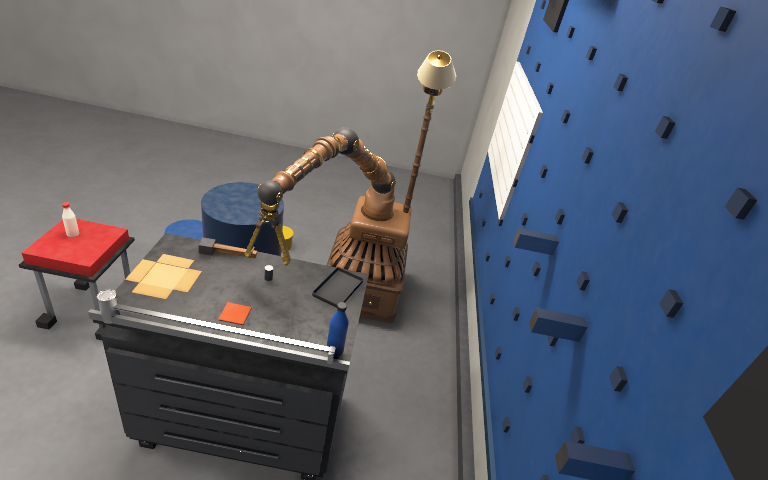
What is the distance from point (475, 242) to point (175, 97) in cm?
367.6

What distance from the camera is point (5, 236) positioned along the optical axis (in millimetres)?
3340

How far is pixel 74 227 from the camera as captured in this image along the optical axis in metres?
2.64

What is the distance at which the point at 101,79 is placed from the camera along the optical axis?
197.61 inches

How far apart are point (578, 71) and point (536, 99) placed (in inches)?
20.64

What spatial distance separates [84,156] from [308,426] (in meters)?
3.66

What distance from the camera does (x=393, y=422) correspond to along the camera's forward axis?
105.21 inches

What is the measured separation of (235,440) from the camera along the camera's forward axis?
6.938ft

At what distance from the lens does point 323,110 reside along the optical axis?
4943 mm

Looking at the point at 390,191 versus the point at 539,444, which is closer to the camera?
the point at 539,444

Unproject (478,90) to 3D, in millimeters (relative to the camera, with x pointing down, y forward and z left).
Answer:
(-1439, 4658, -910)

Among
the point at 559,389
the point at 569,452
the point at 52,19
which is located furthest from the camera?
the point at 52,19

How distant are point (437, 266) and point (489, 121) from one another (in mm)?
1300

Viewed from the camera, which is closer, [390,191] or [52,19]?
[390,191]

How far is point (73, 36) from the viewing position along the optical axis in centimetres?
479.8

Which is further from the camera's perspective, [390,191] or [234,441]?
[390,191]

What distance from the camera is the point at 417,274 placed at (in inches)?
148.50

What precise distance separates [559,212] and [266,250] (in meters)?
1.81

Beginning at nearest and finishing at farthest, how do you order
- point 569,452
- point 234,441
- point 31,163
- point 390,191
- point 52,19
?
point 569,452 < point 234,441 < point 390,191 < point 31,163 < point 52,19

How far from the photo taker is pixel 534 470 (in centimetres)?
150.4

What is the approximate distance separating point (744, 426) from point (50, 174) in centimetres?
477.6

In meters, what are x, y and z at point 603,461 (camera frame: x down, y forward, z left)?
(0.460, 1.006, -0.456)

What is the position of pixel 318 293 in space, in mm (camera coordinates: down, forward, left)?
(232, 2101, 284)
